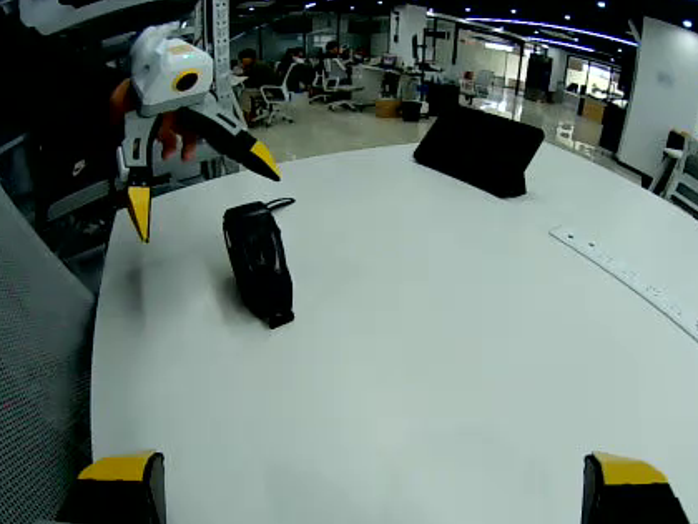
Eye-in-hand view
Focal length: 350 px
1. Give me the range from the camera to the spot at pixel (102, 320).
0.306 m.
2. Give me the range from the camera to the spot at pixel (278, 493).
0.178 m.
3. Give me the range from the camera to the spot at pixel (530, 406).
0.225 m.
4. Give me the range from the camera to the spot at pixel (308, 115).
4.561 m.
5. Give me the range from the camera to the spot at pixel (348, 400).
0.238 m.
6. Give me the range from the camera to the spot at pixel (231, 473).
0.187 m.
